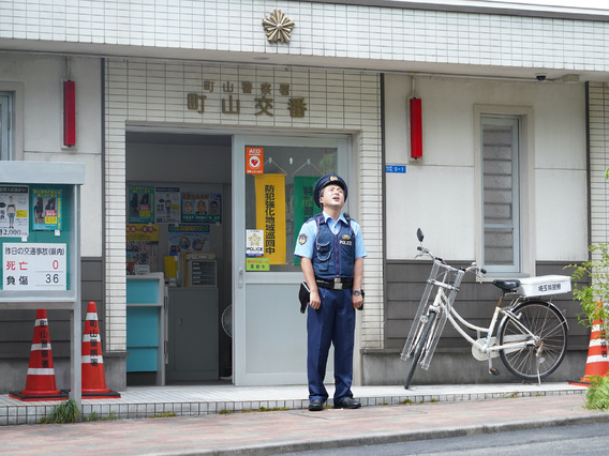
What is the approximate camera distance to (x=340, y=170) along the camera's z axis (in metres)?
11.4

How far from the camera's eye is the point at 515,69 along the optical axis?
11.1 m

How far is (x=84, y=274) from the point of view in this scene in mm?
10197

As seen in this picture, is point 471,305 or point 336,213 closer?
point 336,213

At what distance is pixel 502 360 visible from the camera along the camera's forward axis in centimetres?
1116

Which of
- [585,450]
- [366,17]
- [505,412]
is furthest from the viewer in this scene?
[366,17]

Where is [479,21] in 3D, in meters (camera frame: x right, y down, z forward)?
(1.83, -2.15, 10.84)

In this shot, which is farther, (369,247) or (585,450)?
(369,247)

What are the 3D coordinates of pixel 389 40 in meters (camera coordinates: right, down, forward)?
(0.86, -1.91, 10.52)

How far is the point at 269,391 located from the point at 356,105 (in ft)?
10.5

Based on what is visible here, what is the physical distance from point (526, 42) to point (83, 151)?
4.74 m

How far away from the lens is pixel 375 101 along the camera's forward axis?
11259mm

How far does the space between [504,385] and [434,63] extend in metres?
3.50

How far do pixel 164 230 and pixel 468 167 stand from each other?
4.06 meters

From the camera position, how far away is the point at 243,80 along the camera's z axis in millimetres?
10853

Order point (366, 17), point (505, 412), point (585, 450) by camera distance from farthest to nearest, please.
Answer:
point (366, 17)
point (505, 412)
point (585, 450)

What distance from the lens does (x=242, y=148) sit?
36.1 ft

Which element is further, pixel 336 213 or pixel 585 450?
pixel 336 213

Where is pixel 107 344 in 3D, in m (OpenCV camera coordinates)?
(-1.94, 1.15, 10.23)

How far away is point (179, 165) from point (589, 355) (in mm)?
5756

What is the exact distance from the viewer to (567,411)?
8507mm

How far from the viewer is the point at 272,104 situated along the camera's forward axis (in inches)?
430

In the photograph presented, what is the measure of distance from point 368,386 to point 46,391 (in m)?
3.38
